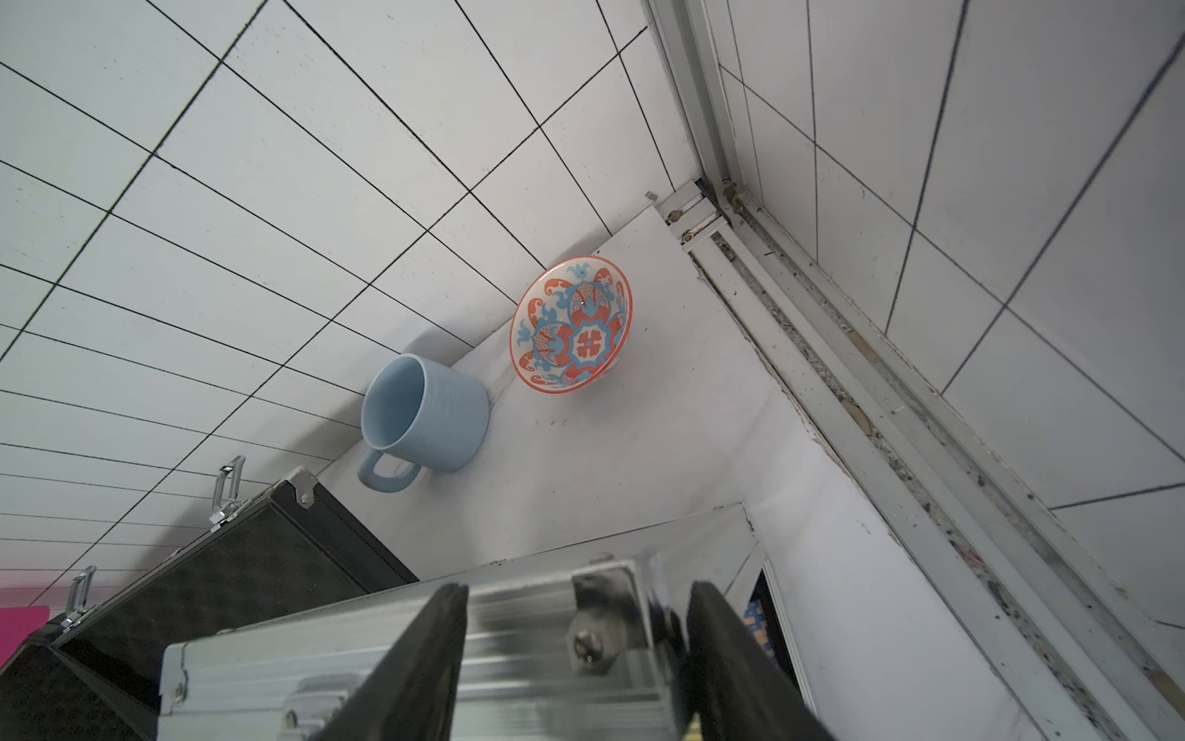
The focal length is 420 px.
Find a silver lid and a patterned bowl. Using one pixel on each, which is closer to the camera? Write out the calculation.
Silver lid: pixel (320, 643), depth ≈ 12.3 cm
Patterned bowl: pixel (572, 334), depth ≈ 40.6 cm
Compare the depths: 12.3 < 40.6
Closer to the camera: silver lid
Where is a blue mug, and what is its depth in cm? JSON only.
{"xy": [422, 417], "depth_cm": 37.1}
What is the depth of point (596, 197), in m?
0.403
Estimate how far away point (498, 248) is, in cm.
41.2
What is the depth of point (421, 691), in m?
0.070
